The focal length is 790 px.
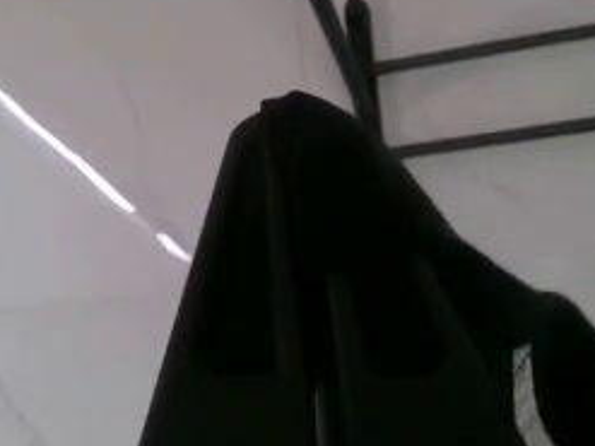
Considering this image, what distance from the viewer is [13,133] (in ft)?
4.254

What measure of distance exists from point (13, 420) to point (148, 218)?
1.141 ft

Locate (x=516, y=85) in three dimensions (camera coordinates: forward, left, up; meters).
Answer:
(1.123, -0.308, 0.196)

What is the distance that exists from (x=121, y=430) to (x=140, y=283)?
0.210 meters

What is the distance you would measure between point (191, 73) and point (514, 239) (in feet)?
1.849

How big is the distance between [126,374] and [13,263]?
0.912 ft

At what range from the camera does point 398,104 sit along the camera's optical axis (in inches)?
45.52

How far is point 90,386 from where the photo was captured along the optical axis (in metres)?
1.103

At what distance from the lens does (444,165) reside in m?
1.109

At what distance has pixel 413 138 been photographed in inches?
44.58

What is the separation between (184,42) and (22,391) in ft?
1.991

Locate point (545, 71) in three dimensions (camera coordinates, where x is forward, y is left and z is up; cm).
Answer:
(112.2, -34.8, 21.6)

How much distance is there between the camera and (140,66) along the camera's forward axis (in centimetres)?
128.4

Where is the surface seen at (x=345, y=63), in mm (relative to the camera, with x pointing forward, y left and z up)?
(1002, -62, 205)

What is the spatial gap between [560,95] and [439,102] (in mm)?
161

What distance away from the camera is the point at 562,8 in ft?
3.767

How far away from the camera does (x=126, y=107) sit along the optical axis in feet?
4.154

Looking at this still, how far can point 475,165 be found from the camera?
1100mm
